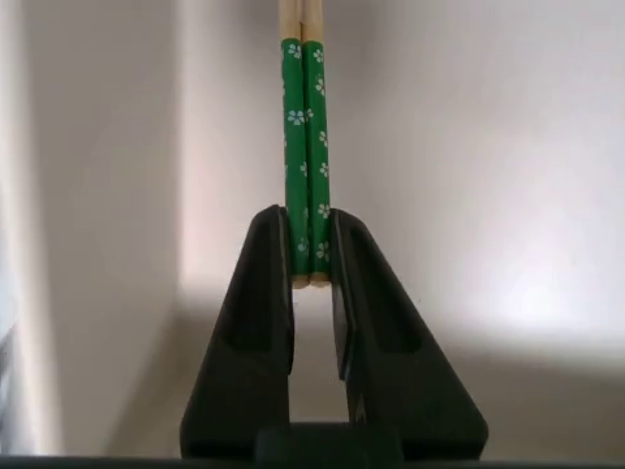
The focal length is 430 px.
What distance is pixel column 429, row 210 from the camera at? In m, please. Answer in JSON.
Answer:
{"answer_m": 0.28}
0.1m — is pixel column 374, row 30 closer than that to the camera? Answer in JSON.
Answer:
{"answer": false}
